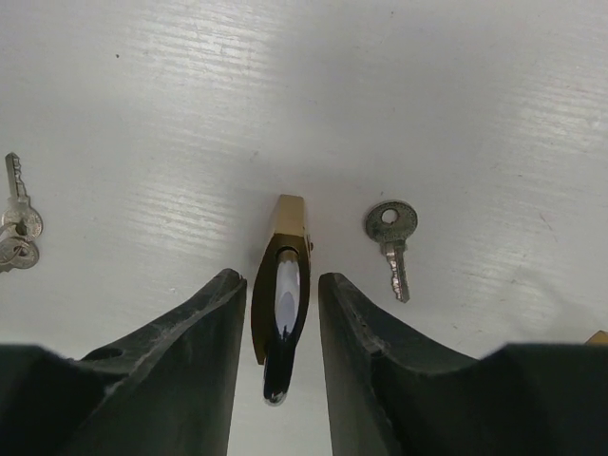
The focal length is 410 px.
Measured from the camera, the tabletop located at x=505, y=113 is 0.144 m away.
Measured from the camera, the key located at x=390, y=241 is 0.161 m away.
Measured from the camera, the padlock located at x=288, y=223 is 0.128 m away.
Measured from the camera, the surface at x=366, y=237 is 0.161 m away.
Measured from the camera, the surface at x=104, y=233 is 0.159 m away.
Measured from the camera, the surface at x=158, y=134 is 0.146 m away.
Between the surface at x=67, y=121 and the surface at x=77, y=311, the one that comes first in depth is the surface at x=67, y=121.
The distance between the camera and the surface at x=461, y=211 comes out to 0.157 m.
